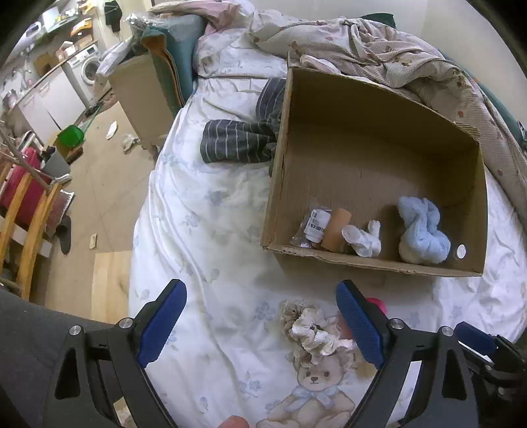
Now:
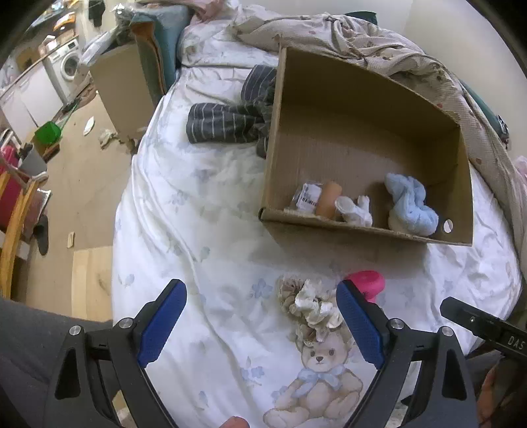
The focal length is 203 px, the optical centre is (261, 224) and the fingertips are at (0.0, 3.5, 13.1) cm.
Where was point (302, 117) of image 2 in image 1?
[313, 136]
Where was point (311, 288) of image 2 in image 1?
[308, 317]
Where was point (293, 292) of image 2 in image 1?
[293, 317]
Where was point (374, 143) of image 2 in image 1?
[389, 163]
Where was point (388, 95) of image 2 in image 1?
[402, 112]
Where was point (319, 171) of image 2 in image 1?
[329, 195]
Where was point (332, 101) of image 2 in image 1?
[344, 120]
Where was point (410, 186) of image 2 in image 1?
[423, 211]
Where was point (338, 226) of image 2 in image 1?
[339, 261]
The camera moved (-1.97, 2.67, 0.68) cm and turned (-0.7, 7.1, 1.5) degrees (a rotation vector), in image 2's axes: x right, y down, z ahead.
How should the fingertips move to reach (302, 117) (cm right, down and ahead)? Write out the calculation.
In image 1: (313, 136)
Lens distortion: too large to triangulate
Estimated depth ≈ 25.6 cm
Right of the camera ≈ 5.9 cm
Down from the camera ≈ -15.2 cm
Offset = (right, down, depth) - fingertips = (5.9, -15.2, 25.6) - (0.0, 3.5, 13.1) = (5.9, -18.7, 12.5) cm
Between the fingers? no
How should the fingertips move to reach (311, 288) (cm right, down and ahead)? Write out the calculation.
In image 1: (308, 317)
Lens distortion: too large to triangulate
Estimated depth ≈ 17.1 cm
Right of the camera ≈ 4.5 cm
Down from the camera ≈ 5.8 cm
Offset = (right, down, depth) - fingertips = (4.5, 5.8, 17.1) - (0.0, 3.5, 13.1) = (4.5, 2.3, 4.0) cm
Between the fingers? no
